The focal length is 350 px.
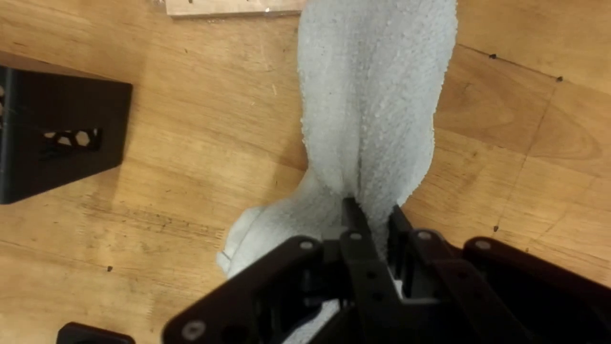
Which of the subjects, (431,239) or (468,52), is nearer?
(431,239)

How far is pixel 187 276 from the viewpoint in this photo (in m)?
0.36

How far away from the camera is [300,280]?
113mm

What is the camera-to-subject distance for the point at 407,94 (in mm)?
162

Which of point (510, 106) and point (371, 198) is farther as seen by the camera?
point (510, 106)

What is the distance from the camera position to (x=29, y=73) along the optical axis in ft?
0.64

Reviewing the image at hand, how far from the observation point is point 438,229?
356 mm

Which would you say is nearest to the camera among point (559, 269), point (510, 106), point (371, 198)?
point (559, 269)

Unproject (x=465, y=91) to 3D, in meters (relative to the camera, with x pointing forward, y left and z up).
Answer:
(0.328, -0.149, 0.078)

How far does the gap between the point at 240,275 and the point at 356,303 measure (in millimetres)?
37

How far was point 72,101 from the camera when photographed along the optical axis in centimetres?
23.7

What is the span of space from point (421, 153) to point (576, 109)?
264mm

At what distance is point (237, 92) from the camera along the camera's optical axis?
322 millimetres

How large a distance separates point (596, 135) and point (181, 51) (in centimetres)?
40.1

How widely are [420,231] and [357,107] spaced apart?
65mm

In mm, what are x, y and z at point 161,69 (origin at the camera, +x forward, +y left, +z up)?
(316, 131, 95)

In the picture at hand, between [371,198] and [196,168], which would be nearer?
[371,198]

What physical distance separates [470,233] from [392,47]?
0.27 metres

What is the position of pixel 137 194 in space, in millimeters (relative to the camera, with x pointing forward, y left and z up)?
(339, 164, -19)

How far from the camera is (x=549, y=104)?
33.3 cm

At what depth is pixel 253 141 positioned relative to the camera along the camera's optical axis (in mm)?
332

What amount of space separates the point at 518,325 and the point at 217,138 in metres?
0.29

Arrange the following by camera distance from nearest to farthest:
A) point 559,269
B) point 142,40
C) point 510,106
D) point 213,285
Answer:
point 559,269, point 142,40, point 510,106, point 213,285
